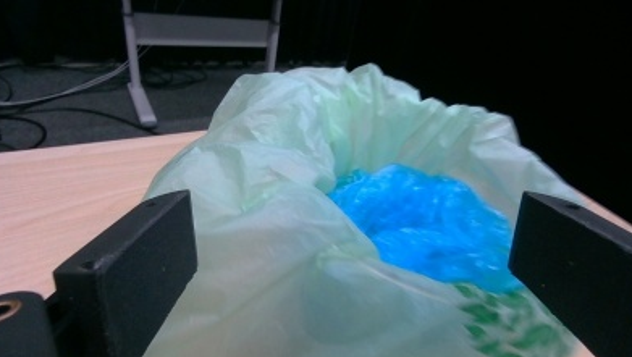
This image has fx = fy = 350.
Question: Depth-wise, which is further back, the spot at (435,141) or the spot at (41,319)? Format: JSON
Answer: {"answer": "spot at (435,141)"}

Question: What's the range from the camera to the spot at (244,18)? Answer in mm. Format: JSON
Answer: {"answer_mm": 2218}

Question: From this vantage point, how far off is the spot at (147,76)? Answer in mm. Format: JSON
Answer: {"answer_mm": 2078}

